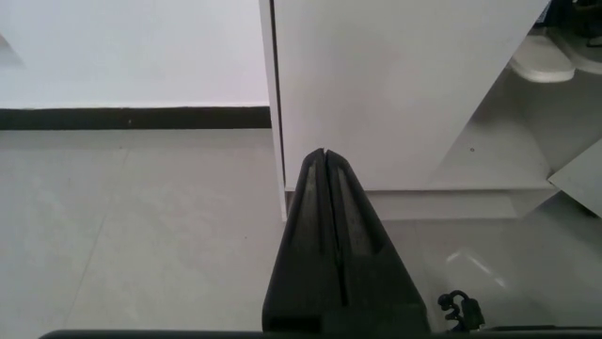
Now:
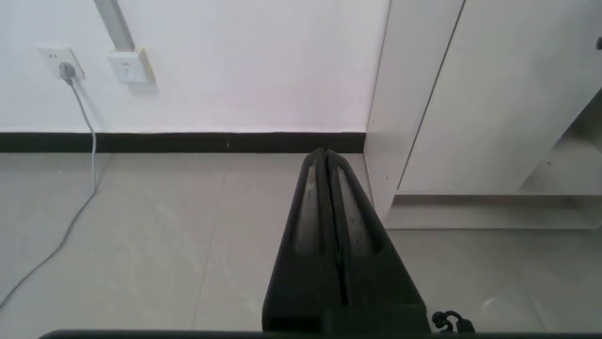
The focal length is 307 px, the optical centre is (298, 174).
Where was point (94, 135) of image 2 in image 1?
out of view
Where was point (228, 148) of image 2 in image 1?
[126, 123]
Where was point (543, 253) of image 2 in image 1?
[464, 248]
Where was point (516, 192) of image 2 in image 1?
[426, 185]
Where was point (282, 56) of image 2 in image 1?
[152, 15]
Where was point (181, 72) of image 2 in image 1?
[36, 37]
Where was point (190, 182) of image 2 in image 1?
[81, 163]
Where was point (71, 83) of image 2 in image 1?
out of view
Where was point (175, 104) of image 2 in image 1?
[47, 75]
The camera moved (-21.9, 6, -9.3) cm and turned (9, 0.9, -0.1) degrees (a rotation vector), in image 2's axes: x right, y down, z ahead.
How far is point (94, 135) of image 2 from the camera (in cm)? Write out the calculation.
In image 1: out of view, so can't triangulate
Depth ≈ 75.0 cm
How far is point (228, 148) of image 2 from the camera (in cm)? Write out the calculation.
In image 1: (126, 123)
Lens distortion: small
With the camera's turn undone = (126, 123) rotated by (-9, -0.9, 0.1) degrees = (122, 171)
Parallax in x = 122 - 228 = -106 px
Pixels from centre = 122 - 298 = -176 px
Depth = (focal length * move right - pixels from centre * move ahead) / parallax = (307 * (-21.9) - (-176) * (-9.3)) / (-106) = (-6723.3 - 1636.8) / (-106) = -8360.1 / (-106) = 78.9 cm
